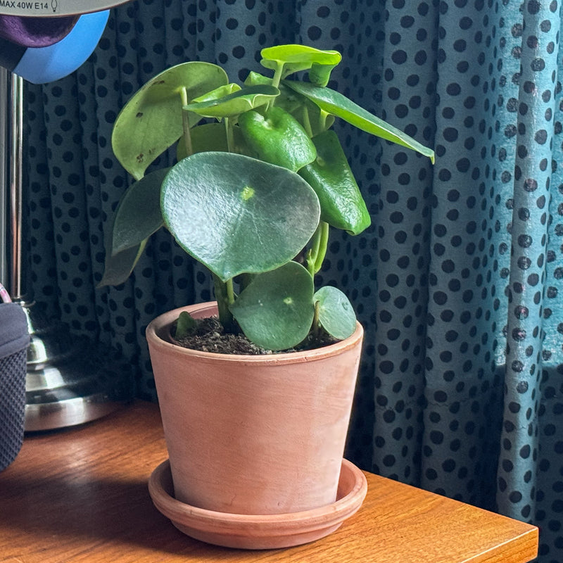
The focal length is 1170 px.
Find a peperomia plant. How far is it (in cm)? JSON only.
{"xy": [247, 188], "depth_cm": 64.9}
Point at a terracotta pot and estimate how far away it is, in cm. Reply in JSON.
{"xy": [254, 421], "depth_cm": 67.9}
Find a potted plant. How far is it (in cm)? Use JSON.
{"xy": [260, 288], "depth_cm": 68.1}
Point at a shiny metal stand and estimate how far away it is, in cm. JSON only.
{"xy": [53, 348], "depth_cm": 94.4}
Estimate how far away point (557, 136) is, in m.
0.91
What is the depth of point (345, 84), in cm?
99.4
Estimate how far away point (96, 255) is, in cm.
122.0
